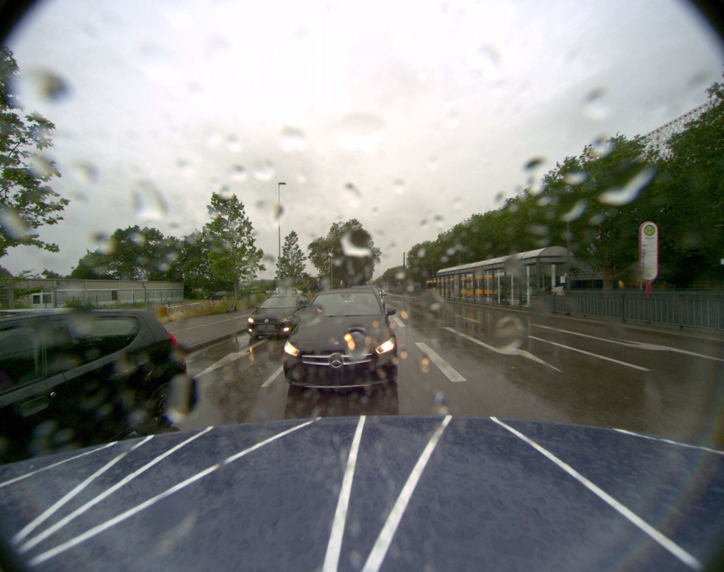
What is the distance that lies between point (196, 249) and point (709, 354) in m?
67.5

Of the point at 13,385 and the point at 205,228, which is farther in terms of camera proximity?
the point at 205,228

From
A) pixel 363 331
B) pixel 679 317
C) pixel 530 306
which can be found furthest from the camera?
pixel 530 306

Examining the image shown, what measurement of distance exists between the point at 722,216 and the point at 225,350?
33.2 m

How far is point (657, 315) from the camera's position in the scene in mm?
7185

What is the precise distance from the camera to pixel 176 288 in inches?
2097

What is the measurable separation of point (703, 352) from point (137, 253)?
75.7 m

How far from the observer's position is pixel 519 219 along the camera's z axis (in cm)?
3477

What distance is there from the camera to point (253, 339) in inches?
304

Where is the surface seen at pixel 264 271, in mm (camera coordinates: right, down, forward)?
(-7932, -1433, 20363)

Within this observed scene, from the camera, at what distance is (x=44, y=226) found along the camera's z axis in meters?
7.71

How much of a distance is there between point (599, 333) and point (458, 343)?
4.64 m

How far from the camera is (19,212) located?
699 cm

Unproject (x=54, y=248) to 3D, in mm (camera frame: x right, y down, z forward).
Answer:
(-9764, -1255, 8036)

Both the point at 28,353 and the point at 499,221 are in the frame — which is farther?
the point at 499,221

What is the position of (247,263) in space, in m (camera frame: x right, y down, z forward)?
(-8.07, -1.75, 17.68)

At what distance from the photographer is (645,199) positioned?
27.3 m

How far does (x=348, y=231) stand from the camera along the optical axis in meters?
62.3

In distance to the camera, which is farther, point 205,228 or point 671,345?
point 205,228

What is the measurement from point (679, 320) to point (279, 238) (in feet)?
85.1

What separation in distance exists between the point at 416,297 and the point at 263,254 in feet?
71.2

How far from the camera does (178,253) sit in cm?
5812

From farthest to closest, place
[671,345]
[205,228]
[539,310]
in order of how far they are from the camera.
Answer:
1. [205,228]
2. [539,310]
3. [671,345]
